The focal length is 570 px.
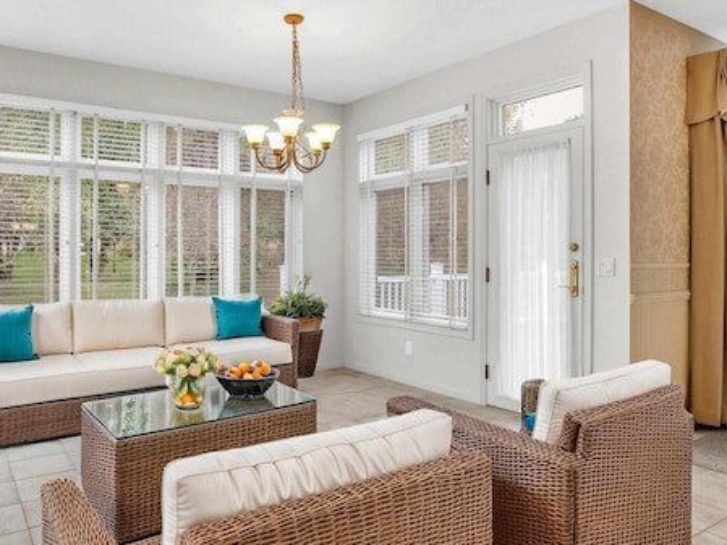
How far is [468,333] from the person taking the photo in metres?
4.91

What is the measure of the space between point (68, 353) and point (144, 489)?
6.97 feet

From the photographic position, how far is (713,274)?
4.25m

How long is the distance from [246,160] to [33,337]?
8.41 ft

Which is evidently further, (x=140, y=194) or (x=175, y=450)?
(x=140, y=194)

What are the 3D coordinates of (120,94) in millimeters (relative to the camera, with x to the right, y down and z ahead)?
(-2127, -1562, 4777)

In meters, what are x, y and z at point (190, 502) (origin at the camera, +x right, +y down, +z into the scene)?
(-0.33, 0.43, 1.07)

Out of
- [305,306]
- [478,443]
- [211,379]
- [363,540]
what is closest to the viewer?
[363,540]

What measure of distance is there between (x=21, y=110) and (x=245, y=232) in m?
2.20

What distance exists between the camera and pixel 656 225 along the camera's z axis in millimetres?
4056

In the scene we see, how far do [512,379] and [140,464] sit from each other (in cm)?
306

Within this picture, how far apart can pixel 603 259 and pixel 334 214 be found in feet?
9.71

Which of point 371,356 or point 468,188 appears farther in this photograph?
point 371,356

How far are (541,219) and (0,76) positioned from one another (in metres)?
4.30

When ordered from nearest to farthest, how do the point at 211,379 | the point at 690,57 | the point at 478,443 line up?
the point at 478,443 < the point at 211,379 < the point at 690,57

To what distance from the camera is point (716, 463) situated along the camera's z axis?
3.68 m

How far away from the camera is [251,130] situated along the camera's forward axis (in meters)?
3.62

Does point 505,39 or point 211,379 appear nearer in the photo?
point 211,379

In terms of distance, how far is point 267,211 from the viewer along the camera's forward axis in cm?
573

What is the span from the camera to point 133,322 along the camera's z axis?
450cm

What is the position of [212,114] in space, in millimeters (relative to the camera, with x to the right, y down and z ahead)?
(-1443, -1520, 5311)

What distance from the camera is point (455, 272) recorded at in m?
5.04

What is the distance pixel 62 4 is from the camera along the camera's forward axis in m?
3.49
